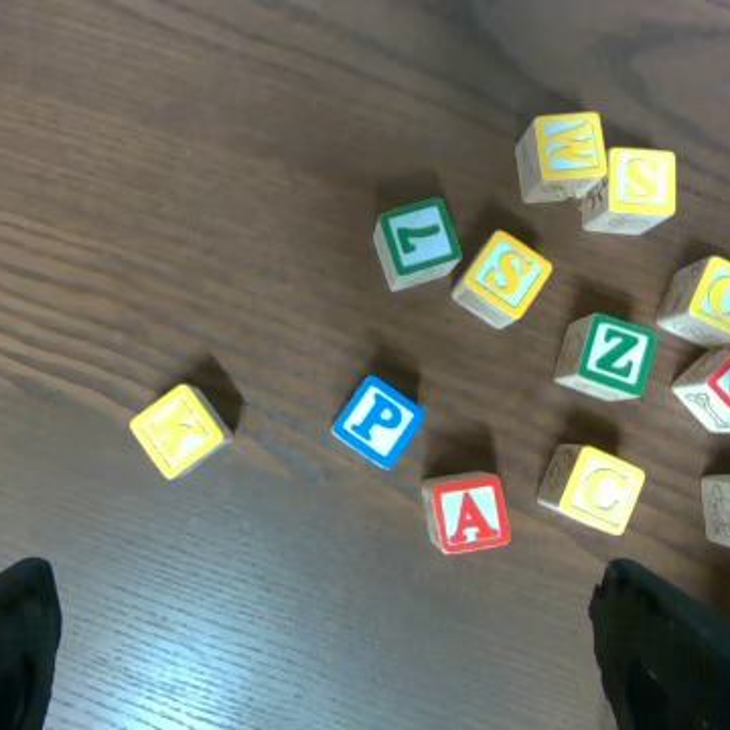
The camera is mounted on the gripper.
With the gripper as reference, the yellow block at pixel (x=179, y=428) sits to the left.
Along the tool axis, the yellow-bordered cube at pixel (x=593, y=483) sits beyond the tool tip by 0.157 m.
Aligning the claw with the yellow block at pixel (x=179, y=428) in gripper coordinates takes 0.059 m to the left and 0.074 m down.
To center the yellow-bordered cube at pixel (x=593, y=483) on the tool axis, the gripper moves 0.116 m to the right and 0.095 m down.
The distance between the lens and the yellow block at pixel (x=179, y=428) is 0.279 m.
